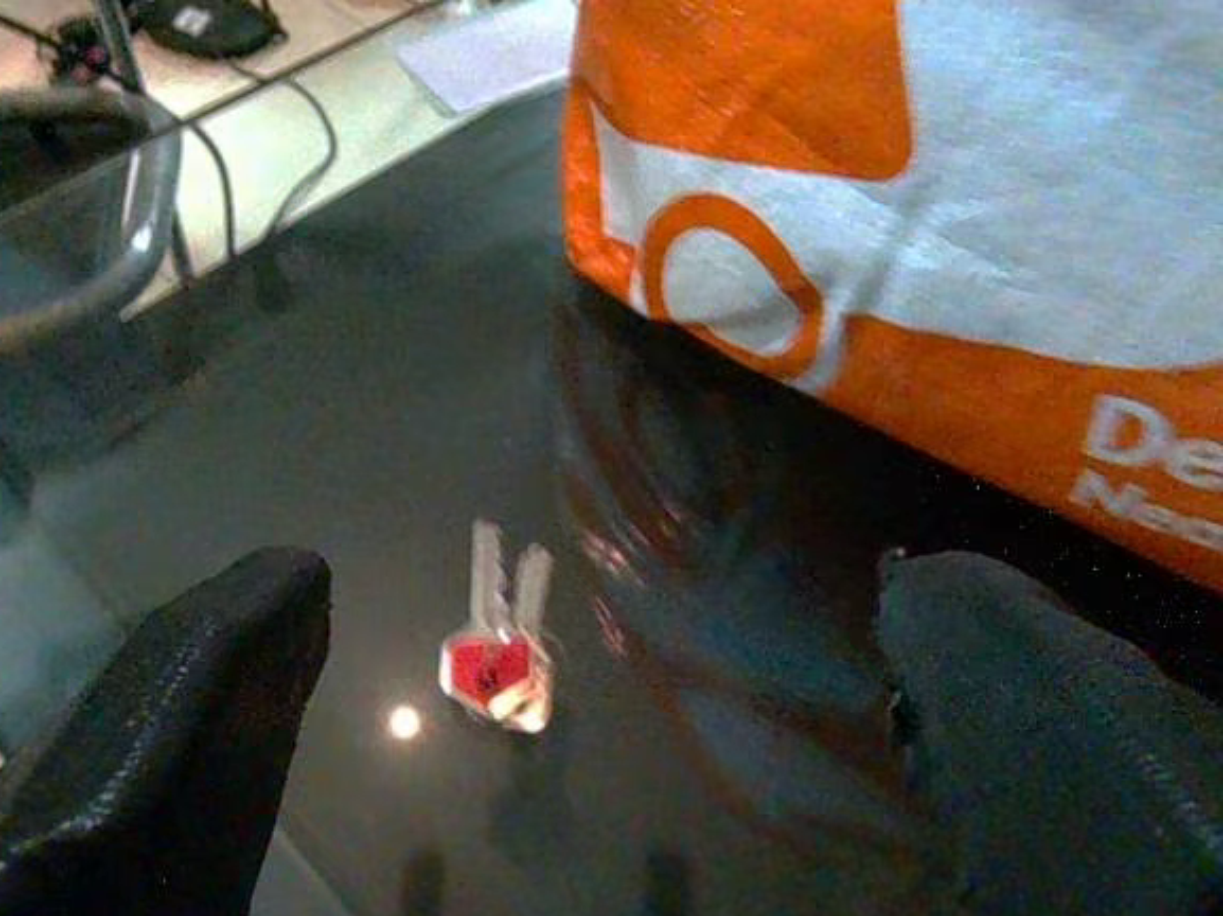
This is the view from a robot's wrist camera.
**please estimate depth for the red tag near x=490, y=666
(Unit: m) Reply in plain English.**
Along the camera's viewing axis, the red tag near x=490, y=666 is 0.204 m out.

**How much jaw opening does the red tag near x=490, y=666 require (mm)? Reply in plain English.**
The red tag near x=490, y=666 is approximately 18 mm in width.

